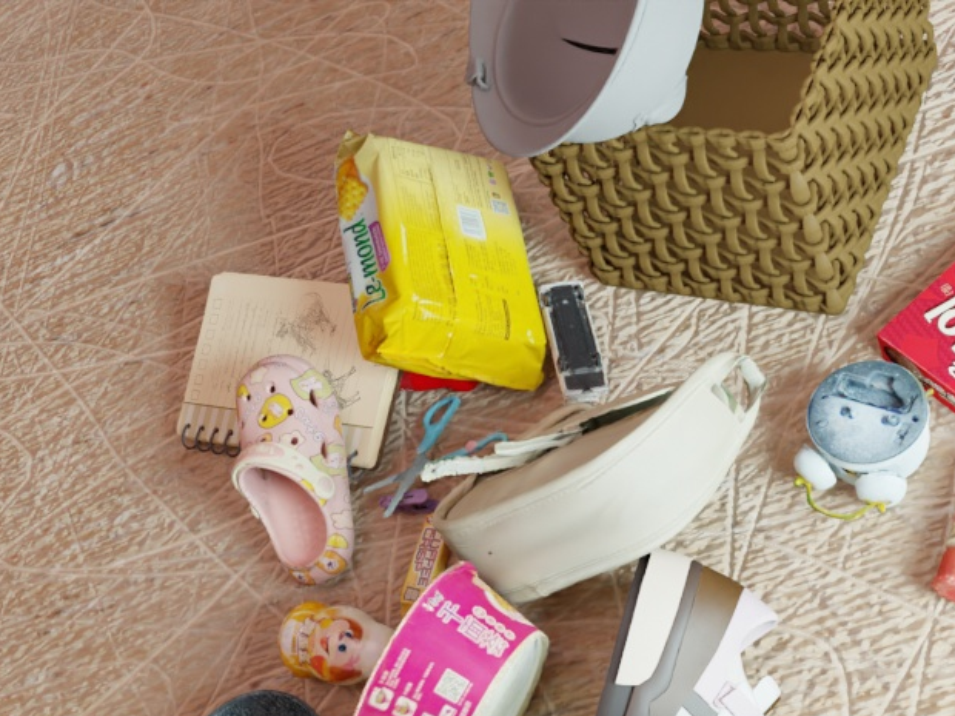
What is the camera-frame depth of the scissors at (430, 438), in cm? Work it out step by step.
Edge pixels: (383, 515), (506, 434)
Actual size across the view ~ 12.1 cm
Apparent size = sqrt((506 - 383)**2 + (515 - 434)**2) = 147 px
Focal length ~ 1410 px
Depth = focal length * actual size / apparent size = 1410 * 12.1 / 147 = 116.1 cm
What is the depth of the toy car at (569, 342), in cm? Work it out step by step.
Edge pixels: (560, 281), (588, 404)
Actual size across the view ~ 10.3 cm
Apparent size = sqrt((588 - 560)**2 + (404 - 281)**2) = 126 px
Depth = focal length * actual size / apparent size = 1410 * 10.3 / 126 = 115.3 cm
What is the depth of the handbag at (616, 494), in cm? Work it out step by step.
Edge pixels: (437, 531), (766, 388)
Actual size across the view ~ 25.8 cm
Apparent size = sqrt((766 - 437)**2 + (531 - 388)**2) = 359 px
Depth = focal length * actual size / apparent size = 1410 * 25.8 / 359 = 101.3 cm
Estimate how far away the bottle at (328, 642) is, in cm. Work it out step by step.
Edge pixels: (278, 634), (392, 634)
Actual size across the view ~ 8.9 cm
Apparent size = 392 - 278 = 114 px
Depth = focal length * actual size / apparent size = 1410 * 8.9 / 114 = 110.1 cm
